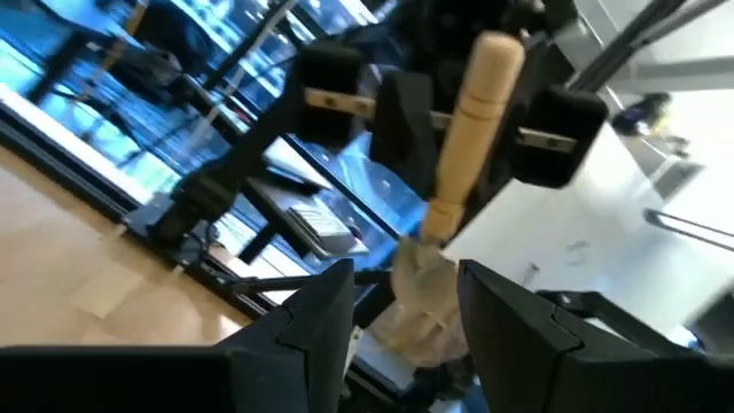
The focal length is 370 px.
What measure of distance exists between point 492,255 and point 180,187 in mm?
3018

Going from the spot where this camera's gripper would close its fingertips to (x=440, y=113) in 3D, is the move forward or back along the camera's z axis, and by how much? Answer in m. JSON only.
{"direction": "forward", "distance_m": 0.123}

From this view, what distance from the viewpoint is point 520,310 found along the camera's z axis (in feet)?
0.238

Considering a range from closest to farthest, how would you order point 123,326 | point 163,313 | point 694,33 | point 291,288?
point 123,326 < point 163,313 < point 291,288 < point 694,33

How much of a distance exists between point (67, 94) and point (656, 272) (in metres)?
4.267

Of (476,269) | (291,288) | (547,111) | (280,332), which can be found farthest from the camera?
(291,288)

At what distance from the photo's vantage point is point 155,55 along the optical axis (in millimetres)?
2591

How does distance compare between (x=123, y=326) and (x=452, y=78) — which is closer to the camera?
(x=452, y=78)

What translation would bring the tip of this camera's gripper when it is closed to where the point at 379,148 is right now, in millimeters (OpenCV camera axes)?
(-5, -57, 119)

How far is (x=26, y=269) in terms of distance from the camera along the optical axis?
41.1 cm

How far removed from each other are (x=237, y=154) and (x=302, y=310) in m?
0.575

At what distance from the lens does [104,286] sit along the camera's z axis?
18.68 inches

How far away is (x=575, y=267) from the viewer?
119.62 inches

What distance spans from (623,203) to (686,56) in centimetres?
111.6

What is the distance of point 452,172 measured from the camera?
6.36 inches

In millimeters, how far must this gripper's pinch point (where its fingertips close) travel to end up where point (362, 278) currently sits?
577

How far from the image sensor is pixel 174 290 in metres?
0.573

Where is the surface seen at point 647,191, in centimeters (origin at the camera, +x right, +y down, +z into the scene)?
(222.8, -15.4, 295.6)

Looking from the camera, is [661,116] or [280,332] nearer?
[280,332]

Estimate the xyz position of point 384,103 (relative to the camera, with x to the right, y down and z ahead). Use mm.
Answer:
(8, -61, 213)

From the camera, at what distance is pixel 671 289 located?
279.6cm

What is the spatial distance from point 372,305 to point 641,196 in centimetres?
315.3

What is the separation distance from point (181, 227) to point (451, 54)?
54.5 cm

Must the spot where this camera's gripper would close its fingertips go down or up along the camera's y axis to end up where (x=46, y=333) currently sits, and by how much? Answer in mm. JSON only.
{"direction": "down", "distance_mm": 105}

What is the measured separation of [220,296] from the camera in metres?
0.648

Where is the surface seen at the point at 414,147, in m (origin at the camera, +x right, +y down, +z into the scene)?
(0.023, -0.032, 0.192)

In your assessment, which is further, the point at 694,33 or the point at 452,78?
the point at 694,33
